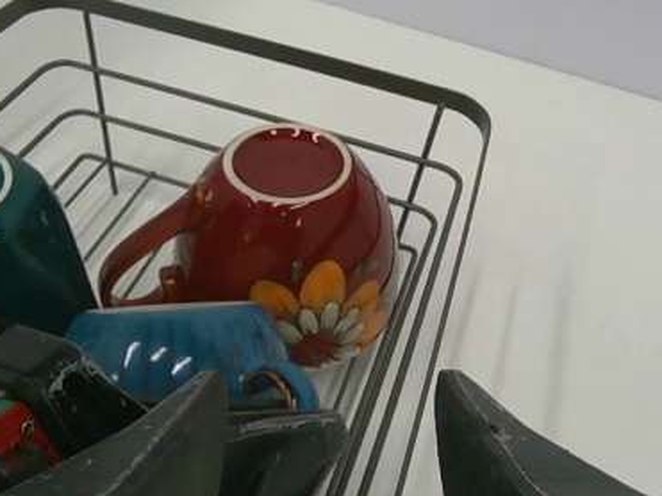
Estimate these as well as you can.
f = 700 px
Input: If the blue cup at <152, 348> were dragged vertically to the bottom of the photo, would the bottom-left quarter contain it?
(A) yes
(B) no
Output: (A)
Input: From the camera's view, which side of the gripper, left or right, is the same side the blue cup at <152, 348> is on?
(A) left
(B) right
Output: (A)
